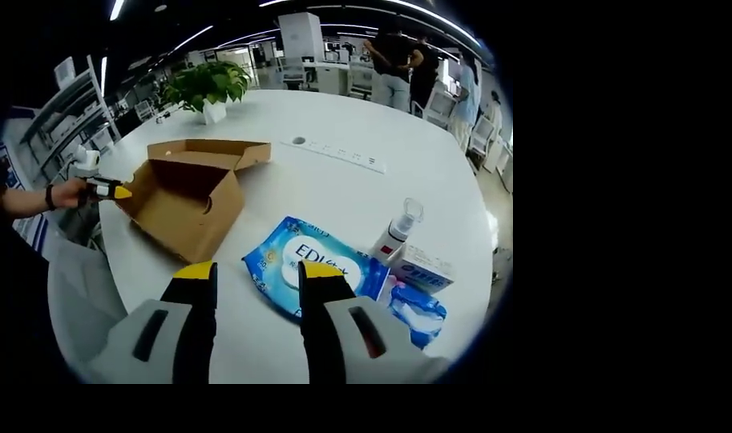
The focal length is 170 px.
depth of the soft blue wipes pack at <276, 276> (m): 0.184
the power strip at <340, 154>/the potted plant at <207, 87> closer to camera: power strip
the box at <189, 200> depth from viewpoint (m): 0.361
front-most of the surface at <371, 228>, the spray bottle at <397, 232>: spray bottle at <397, 232>
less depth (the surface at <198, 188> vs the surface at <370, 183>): surface at <370, 183>
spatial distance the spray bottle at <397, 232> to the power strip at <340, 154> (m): 0.291
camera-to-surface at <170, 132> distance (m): 0.787
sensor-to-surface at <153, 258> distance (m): 0.270
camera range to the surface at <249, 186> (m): 0.363
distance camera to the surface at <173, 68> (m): 4.250
